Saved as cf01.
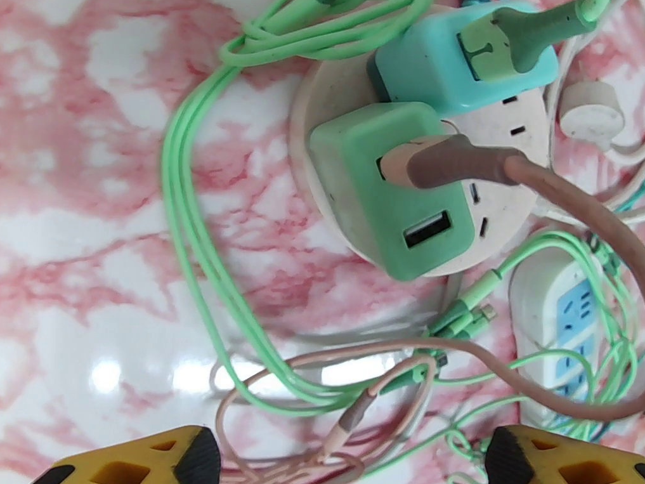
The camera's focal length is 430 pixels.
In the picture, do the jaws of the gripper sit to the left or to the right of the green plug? Left.
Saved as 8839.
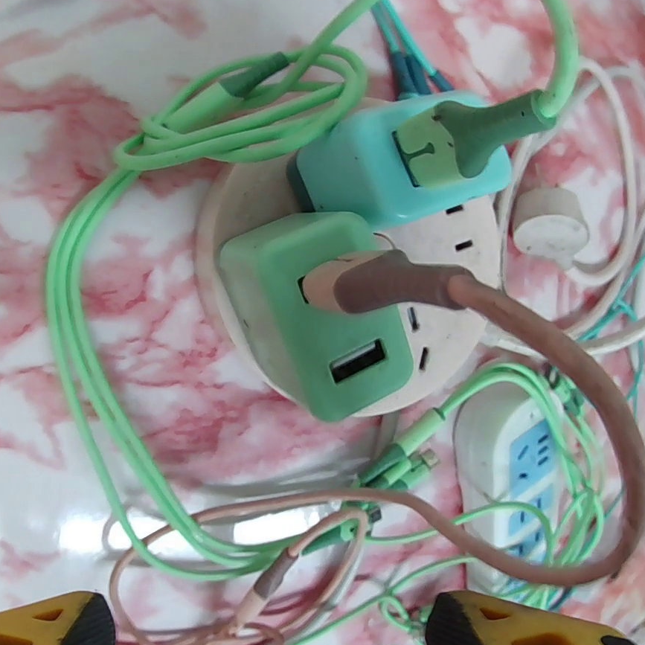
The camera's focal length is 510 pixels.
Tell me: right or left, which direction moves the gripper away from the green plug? Left.
